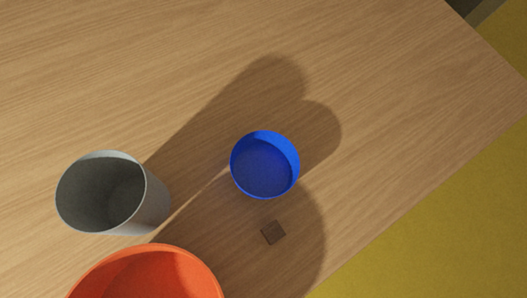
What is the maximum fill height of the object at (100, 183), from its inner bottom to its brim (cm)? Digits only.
13.8

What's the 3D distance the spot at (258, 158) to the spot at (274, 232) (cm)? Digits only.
14.3

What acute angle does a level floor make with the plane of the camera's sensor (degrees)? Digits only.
21

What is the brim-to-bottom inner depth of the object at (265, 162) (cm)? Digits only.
5.1

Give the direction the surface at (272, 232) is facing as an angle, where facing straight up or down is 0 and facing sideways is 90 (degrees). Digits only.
0

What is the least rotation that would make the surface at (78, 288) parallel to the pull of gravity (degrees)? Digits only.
6

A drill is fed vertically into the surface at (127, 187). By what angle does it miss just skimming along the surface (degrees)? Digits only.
90

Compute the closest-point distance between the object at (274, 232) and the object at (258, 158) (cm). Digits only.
3.6

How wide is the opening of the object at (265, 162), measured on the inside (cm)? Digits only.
12.0

